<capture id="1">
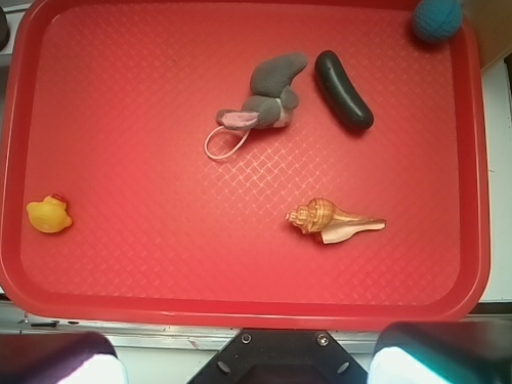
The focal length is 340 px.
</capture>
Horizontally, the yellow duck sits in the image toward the left.
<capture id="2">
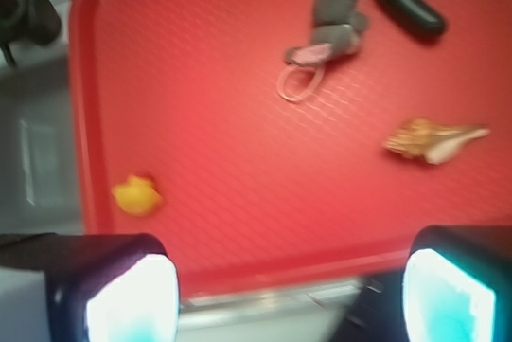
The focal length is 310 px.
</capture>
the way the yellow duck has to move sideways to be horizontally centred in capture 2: right.
